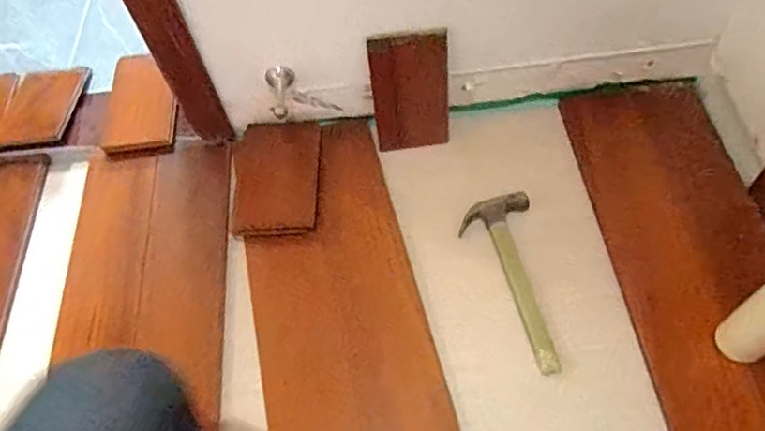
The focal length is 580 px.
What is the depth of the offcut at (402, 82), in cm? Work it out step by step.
Edges: (407, 33), (407, 148)
Real span ≈ 19.5 cm
Apparent span = 148 - 33 = 115 px
Distance = focal length × real span / apparent span = 580 × 19.5 / 115 = 98.3 cm
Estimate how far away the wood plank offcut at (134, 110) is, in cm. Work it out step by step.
Edges: (138, 54), (138, 151)
Real span ≈ 18.3 cm
Apparent span = 151 - 54 = 97 px
Distance = focal length × real span / apparent span = 580 × 18.3 / 97 = 109.4 cm
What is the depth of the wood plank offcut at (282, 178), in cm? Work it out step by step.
Edges: (276, 123), (276, 235)
Real span ≈ 19.1 cm
Apparent span = 235 - 123 = 112 px
Distance = focal length × real span / apparent span = 580 × 19.1 / 112 = 98.9 cm
